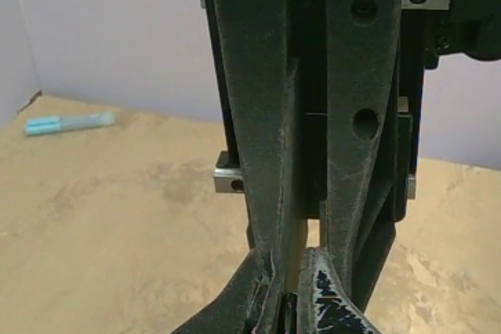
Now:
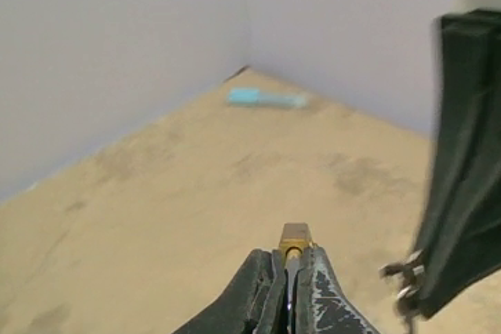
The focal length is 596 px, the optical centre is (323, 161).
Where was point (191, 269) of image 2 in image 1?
[22, 329]
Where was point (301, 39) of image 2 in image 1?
[93, 52]
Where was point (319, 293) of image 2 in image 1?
on the gripper
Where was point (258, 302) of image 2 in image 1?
on the gripper
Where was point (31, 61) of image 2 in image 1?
out of view
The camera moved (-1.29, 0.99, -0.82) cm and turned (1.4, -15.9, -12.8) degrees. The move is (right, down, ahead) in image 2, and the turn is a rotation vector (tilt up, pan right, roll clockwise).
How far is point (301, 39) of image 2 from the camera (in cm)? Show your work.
Match in image 1: (93, 52)
Lens distortion: small
Without the rotation = (93, 52) rotated by (-1.4, 15.9, 12.8) degrees = (294, 45)
Parallax in x = 294 - 301 = -7 px, too small to triangulate
Estimated depth: about 93.5 cm
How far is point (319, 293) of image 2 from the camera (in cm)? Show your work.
Match in image 1: it moves with the camera, so can't triangulate
Estimated depth: about 10.8 cm
